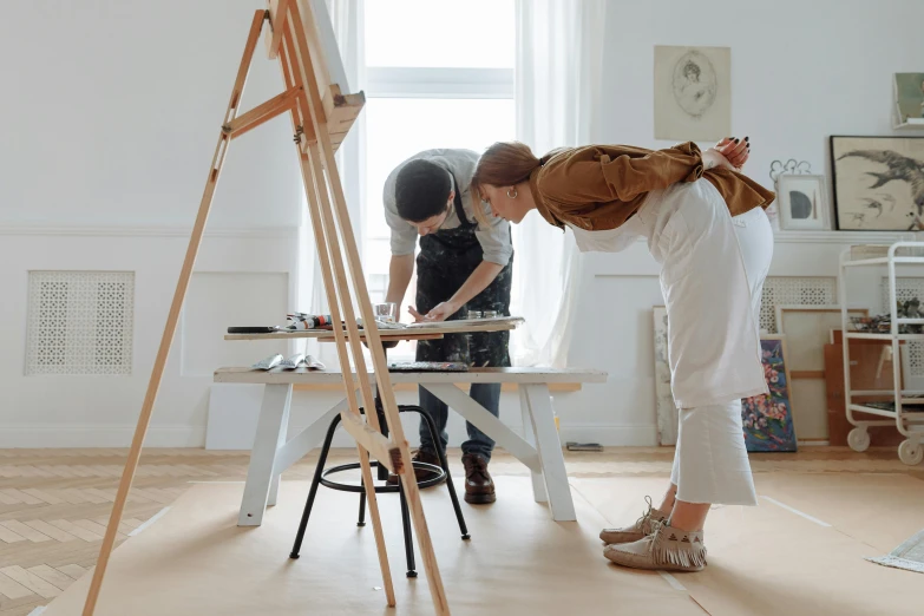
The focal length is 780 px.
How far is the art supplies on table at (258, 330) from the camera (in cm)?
194.7
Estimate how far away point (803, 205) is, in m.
3.865
